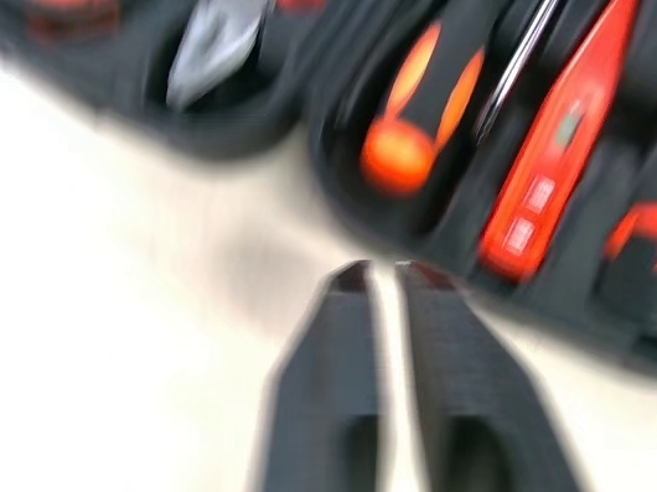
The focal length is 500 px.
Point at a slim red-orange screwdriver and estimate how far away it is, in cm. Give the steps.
Location: (558, 160)
Endpoints: (537, 114), (596, 140)
Size in the image = sqrt((596 - 537)^2 + (140 - 114)^2) = 64 px
Real size: about 1.8 cm
Distance from the camera = focal length * real size / size in the image = 500 * 1.8 / 64 = 14.1 cm
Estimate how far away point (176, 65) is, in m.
0.14
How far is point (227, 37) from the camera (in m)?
0.15
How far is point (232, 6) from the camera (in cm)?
15.1
